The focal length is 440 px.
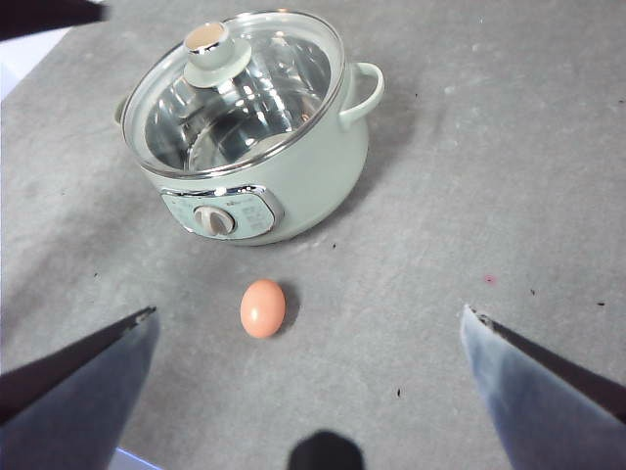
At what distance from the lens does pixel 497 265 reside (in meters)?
0.412

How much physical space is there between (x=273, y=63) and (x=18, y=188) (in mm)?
469

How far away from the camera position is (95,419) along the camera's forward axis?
0.096 metres

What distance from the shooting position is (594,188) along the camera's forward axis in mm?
428

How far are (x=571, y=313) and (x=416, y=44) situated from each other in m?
0.418

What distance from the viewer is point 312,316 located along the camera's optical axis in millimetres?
436

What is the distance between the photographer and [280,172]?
1.302 ft

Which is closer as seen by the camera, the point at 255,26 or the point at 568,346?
the point at 568,346

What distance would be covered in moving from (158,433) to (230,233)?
19.7 cm

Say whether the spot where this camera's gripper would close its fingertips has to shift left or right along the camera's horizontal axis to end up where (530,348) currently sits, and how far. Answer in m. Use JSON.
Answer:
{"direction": "right", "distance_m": 0.051}

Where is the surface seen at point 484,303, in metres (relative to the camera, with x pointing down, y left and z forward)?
(0.062, -0.147, 0.397)

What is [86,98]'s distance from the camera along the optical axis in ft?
2.521

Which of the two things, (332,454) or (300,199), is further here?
(300,199)

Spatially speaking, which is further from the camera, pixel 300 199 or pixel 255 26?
pixel 255 26

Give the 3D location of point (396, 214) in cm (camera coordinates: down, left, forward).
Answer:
(-2.0, -8.1, 47.3)

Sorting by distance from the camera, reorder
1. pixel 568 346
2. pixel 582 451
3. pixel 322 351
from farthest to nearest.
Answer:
pixel 322 351
pixel 568 346
pixel 582 451

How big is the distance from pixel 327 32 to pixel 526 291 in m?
0.313

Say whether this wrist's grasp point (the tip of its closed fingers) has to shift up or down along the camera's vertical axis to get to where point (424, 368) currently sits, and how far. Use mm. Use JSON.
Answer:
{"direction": "down", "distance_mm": 90}

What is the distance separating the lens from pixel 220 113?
0.534 metres

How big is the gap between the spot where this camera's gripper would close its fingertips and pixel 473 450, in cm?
27.5

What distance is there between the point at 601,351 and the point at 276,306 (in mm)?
274

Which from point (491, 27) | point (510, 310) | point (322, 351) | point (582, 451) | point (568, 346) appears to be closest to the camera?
point (582, 451)

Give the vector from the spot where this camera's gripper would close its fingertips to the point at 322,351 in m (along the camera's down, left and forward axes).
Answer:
(0.084, -0.001, 0.280)

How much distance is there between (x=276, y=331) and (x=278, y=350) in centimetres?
1.9

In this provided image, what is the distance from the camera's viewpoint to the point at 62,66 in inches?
33.83

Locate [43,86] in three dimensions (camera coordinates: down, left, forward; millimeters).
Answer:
(-277, 522, 833)

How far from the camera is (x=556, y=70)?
52.1cm
